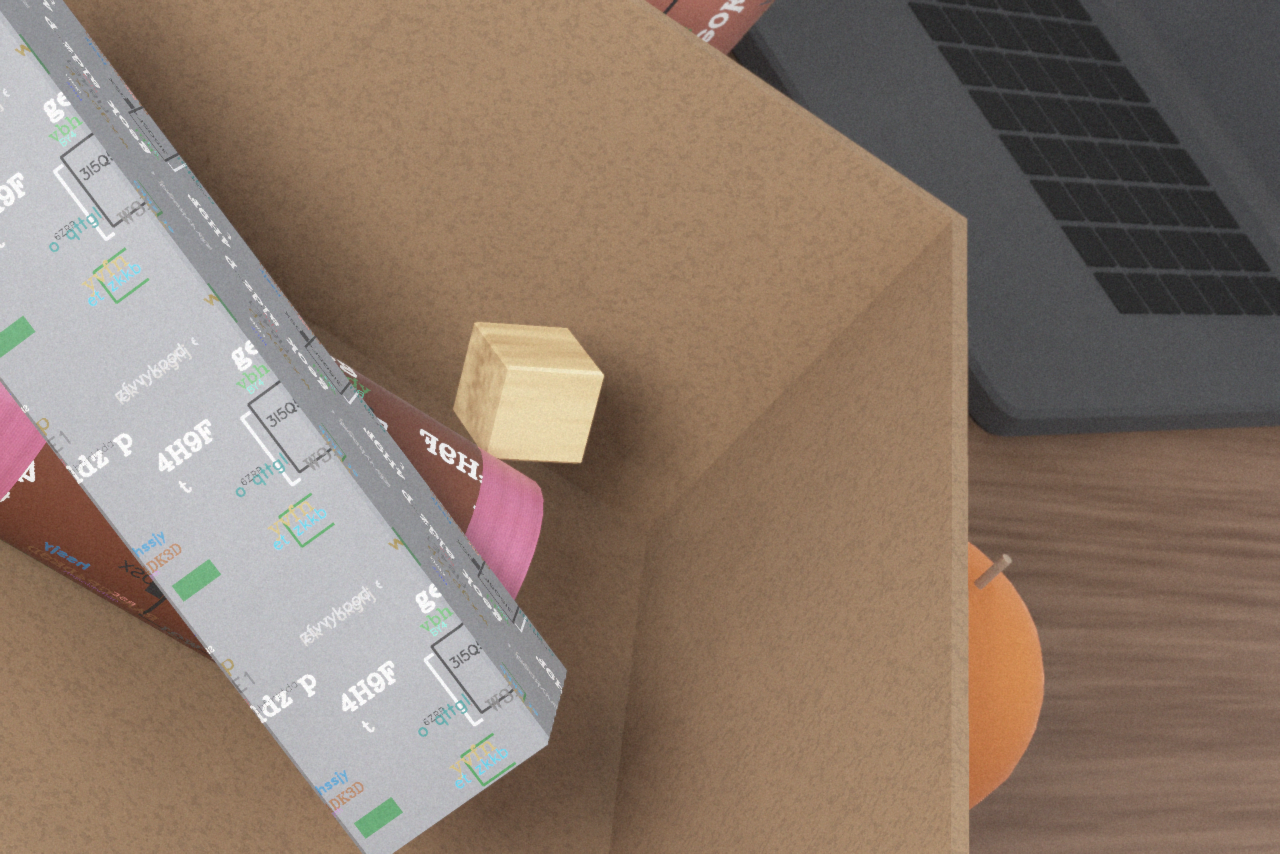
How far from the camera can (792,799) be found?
65.6 cm

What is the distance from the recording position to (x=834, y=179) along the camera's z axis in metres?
0.744

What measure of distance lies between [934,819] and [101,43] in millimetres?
270

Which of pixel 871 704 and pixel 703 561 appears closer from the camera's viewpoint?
pixel 871 704

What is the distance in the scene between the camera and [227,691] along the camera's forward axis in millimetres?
679

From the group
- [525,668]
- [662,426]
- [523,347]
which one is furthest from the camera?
[662,426]

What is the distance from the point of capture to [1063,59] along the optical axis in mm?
1127

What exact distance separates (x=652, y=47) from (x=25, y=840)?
8.91 inches

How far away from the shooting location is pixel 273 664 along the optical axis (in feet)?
1.920

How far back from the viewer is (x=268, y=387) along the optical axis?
0.576 meters

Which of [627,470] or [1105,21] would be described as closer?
[627,470]

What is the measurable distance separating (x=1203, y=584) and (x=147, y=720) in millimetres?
411

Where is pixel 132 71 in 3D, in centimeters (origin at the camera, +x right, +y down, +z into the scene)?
(-11.3, -7.9, 74.1)

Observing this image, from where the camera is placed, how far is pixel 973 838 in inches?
32.14

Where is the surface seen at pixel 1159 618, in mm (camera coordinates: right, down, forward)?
(148, 55, 945)

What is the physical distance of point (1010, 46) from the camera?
1105 millimetres

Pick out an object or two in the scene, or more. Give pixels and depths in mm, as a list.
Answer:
- cube (528, 392): 688 mm

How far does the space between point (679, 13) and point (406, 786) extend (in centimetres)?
28.5
